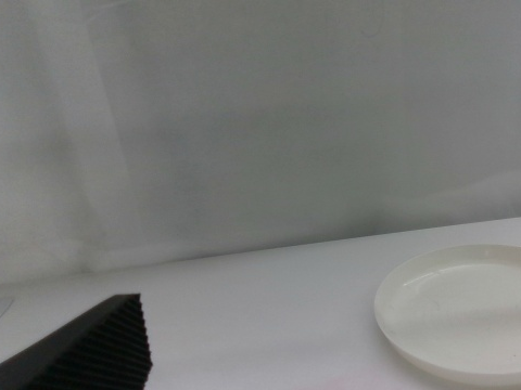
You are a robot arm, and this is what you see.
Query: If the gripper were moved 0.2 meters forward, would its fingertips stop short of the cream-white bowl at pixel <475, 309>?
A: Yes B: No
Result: A
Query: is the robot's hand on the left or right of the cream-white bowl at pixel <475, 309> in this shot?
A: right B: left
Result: B
